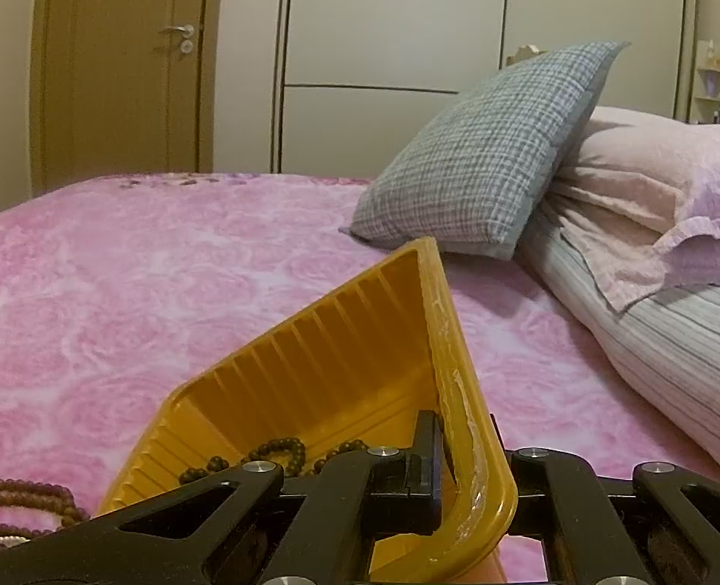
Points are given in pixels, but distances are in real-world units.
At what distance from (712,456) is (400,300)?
0.237 m

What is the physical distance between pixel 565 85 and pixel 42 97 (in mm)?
2275

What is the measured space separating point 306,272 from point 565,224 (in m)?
0.340

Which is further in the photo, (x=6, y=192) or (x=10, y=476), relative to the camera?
(x=6, y=192)

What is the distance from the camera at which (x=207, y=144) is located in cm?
220.5

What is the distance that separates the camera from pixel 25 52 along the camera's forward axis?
2.027m

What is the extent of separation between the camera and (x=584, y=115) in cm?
71.3

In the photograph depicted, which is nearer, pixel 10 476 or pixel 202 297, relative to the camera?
pixel 10 476

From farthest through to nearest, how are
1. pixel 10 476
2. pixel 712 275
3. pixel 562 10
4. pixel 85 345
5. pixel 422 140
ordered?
pixel 562 10
pixel 422 140
pixel 85 345
pixel 712 275
pixel 10 476

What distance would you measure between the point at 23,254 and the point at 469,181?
2.175 ft

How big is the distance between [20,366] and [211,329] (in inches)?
8.06

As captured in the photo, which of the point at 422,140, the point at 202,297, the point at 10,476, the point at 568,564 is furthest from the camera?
the point at 422,140

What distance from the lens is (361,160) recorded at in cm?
225.7

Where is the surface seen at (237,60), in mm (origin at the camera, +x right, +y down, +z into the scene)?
(-515, -912, 2108)

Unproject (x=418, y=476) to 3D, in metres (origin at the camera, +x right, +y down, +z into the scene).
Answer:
(0.010, 0.034, 0.100)

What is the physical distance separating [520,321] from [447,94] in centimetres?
176.3

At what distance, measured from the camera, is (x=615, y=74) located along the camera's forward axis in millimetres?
2131

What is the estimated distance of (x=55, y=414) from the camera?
394mm

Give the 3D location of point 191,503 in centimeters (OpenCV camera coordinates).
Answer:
(-2.5, 3.0, 7.7)

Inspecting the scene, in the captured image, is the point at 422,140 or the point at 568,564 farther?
the point at 422,140

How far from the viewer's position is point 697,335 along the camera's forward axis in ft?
1.145

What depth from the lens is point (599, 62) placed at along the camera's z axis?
72.5cm

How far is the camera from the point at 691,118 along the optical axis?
202.2 cm
